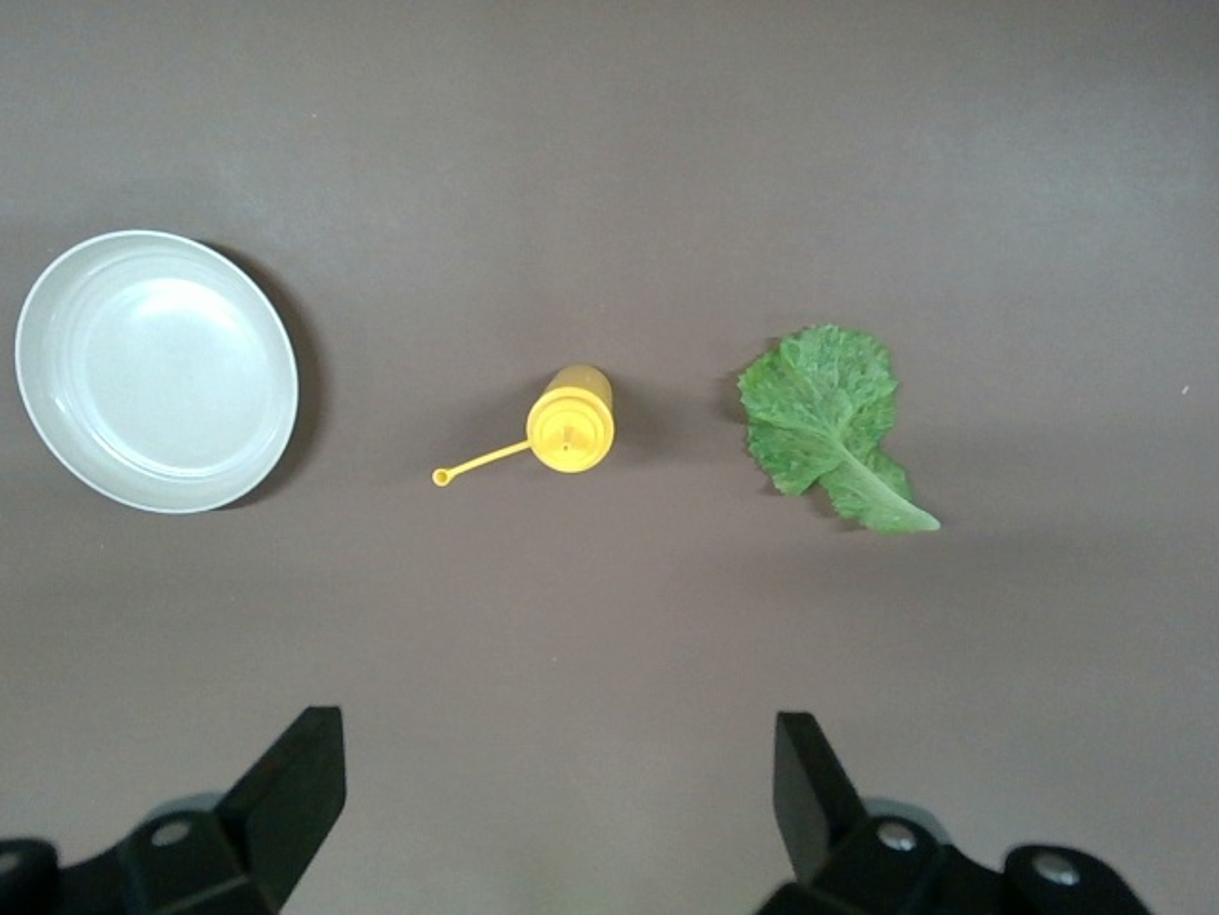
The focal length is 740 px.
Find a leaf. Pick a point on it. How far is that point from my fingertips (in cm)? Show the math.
Where the fingertips would meet: pixel (566, 729), depth ≈ 16.4 cm
Leaf: pixel (819, 395), depth ≈ 52.1 cm
Ahead = object depth - fingertip depth = 52.1 - 16.4 = 35.7 cm
Right of the fingertips ≈ 15.6 cm
Down from the fingertips ≈ -10.6 cm
Straight-line distance = √(ahead² + right² + down²) = √(35.7² + 15.6² + (-10.6)²) = 40.4 cm
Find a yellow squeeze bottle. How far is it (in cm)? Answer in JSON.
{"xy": [568, 427], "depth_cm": 39.1}
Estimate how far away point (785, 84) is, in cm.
49.4
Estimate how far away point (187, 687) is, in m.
0.594
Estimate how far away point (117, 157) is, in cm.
50.7
